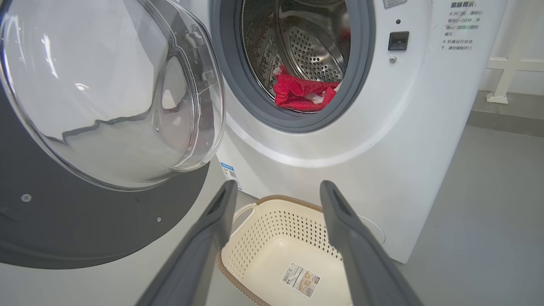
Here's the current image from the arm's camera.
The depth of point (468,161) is 62.4 cm.
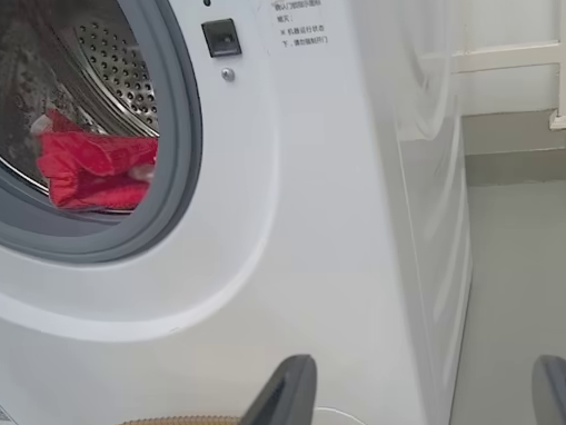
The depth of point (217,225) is 44.0 cm.
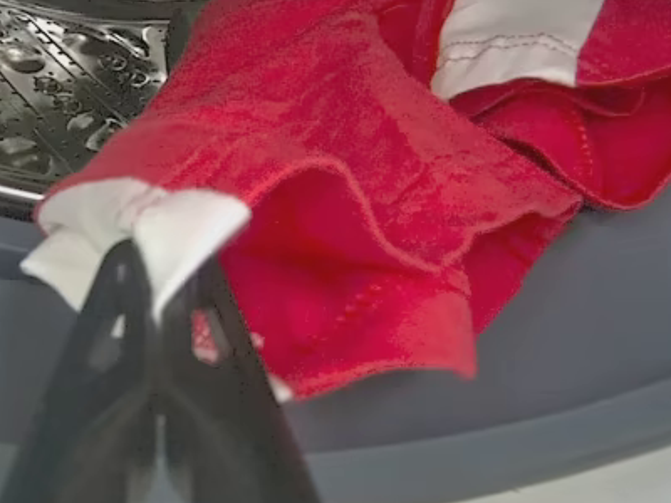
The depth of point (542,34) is 18.3 cm.
